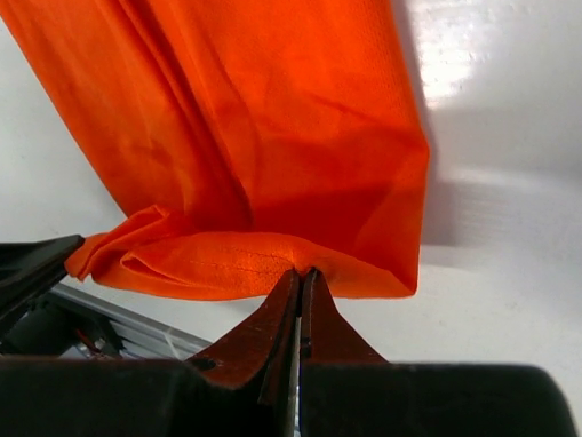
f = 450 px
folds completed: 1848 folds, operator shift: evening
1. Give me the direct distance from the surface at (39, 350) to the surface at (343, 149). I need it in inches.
18.8 in
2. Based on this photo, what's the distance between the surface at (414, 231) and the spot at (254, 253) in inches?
2.6 in
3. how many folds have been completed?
1848 folds
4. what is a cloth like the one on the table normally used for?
it's normally used for wiping or drying things.
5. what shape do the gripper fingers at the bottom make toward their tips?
tapered to a point
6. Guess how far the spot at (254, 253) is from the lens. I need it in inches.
6.9 in
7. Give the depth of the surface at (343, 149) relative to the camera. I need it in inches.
7.4 in
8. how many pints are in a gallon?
8 pints
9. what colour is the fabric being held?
the fabric is bright orange.
